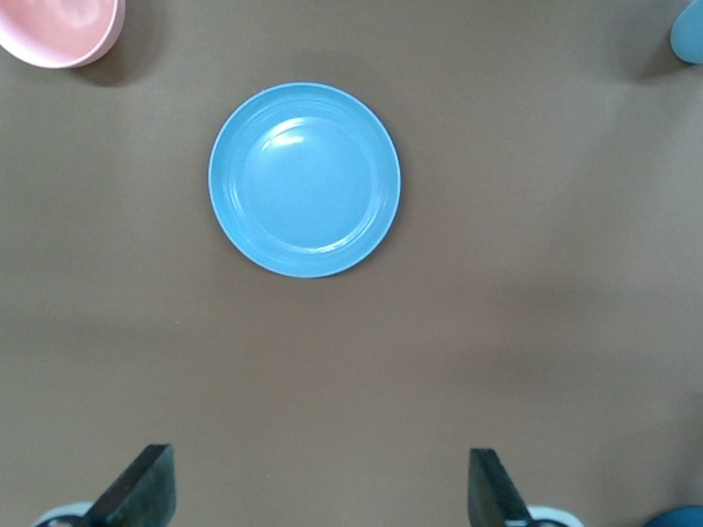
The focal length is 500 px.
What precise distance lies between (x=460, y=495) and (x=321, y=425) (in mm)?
191

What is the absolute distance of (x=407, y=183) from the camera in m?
0.537

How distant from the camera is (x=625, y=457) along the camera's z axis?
1.911ft

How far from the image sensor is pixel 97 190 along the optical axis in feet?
1.811

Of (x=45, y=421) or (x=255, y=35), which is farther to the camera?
(x=45, y=421)

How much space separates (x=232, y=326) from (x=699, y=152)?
0.539m

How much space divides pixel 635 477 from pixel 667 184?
347 millimetres

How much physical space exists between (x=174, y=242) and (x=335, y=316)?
198mm

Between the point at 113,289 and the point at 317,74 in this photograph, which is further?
the point at 113,289

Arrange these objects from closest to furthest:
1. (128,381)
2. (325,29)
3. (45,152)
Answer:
(325,29), (45,152), (128,381)

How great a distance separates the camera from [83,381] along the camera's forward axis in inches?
23.34

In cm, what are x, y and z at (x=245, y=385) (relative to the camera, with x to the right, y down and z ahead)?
(-12.4, 14.3, 58.5)

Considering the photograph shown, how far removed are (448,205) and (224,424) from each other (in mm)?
365

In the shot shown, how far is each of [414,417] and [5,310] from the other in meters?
0.493

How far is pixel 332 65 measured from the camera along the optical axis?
520mm

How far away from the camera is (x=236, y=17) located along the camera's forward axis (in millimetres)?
515

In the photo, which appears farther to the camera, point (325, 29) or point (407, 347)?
point (407, 347)

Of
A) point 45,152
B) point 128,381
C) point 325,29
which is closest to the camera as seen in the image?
point 325,29

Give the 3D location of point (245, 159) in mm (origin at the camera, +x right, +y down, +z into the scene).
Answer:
(-111, -108, 530)

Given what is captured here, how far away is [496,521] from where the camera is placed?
0.380 feet

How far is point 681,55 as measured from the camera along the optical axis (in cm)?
49.5

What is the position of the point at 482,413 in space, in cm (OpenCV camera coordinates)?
(15.3, 17.6, 57.9)

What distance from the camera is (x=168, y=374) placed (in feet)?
1.925
